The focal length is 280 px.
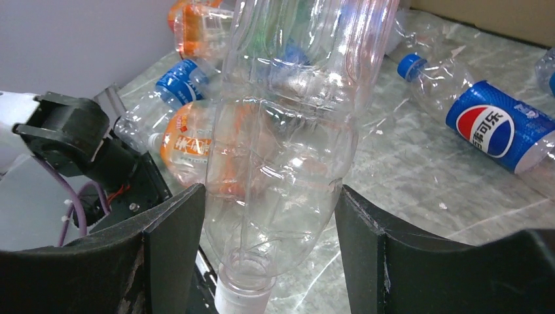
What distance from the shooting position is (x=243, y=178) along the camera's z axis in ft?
0.393

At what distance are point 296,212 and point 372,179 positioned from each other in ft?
0.719

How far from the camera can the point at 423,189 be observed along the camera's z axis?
29.3 centimetres

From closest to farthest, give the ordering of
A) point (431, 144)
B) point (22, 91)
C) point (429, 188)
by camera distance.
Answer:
point (429, 188) < point (431, 144) < point (22, 91)

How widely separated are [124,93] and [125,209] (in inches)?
12.48

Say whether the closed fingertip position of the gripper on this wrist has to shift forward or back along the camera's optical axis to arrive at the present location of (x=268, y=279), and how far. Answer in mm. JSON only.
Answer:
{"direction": "back", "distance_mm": 19}

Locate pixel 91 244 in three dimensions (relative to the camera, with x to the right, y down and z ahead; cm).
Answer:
(-4.9, 2.3, 7.2)

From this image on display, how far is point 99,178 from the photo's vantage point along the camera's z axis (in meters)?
0.400

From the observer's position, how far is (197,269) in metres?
0.326

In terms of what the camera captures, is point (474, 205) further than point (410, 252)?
Yes

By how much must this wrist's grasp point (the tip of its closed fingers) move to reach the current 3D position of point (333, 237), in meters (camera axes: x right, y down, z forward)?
(0.059, 0.067, 0.147)

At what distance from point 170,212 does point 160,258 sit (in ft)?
0.056

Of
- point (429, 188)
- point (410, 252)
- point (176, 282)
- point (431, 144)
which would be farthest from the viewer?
point (431, 144)

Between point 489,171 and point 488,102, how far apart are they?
2.82 inches

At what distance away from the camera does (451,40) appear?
390 mm

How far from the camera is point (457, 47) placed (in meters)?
0.381

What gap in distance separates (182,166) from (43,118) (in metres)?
0.165

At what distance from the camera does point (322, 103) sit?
4.26 inches

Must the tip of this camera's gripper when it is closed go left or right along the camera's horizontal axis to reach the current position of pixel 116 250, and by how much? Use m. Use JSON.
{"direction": "left", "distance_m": 0.035}

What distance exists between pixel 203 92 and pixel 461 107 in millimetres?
378

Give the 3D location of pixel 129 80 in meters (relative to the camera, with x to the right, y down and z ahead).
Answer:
(-0.355, -0.176, 0.656)

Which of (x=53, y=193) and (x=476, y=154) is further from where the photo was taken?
(x=53, y=193)

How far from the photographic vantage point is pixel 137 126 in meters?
0.446

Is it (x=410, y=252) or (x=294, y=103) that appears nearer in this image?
(x=410, y=252)

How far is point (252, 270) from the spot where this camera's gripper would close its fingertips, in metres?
0.040

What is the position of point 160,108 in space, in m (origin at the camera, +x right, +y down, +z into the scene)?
(-0.201, -0.077, 0.463)

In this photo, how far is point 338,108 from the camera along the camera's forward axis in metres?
0.109
